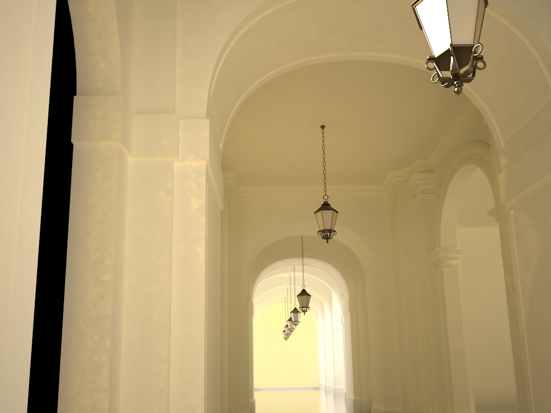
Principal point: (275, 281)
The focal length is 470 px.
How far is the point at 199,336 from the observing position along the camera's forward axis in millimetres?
4218

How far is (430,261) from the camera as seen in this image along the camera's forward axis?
11302mm

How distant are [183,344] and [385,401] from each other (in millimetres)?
9393

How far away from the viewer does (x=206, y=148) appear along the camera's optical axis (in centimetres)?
450

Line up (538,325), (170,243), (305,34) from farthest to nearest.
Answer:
(305,34) > (538,325) > (170,243)

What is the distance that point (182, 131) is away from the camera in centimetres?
453

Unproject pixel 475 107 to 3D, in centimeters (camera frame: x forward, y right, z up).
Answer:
(911, 388, 337)

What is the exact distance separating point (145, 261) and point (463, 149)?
25.4 ft

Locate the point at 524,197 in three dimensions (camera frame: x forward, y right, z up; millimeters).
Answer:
(5524, 2917, 985)

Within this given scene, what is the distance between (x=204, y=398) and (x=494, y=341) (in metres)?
15.8

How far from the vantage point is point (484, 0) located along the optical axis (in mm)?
3034

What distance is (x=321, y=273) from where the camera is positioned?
75.3 ft

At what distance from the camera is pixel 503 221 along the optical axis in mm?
6901

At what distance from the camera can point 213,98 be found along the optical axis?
16.3ft

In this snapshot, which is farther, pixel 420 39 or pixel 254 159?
pixel 254 159

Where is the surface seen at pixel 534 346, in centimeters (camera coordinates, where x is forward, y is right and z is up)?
(537, 295, -73)

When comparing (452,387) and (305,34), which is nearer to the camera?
(305,34)

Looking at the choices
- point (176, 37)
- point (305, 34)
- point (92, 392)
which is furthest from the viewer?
point (305, 34)

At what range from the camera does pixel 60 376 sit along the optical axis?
375cm

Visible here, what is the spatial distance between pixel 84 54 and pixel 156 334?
8.40 ft

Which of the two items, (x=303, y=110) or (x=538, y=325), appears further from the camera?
(x=303, y=110)

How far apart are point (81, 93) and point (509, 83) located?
4675 millimetres

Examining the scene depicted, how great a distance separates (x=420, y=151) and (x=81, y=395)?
9863 mm
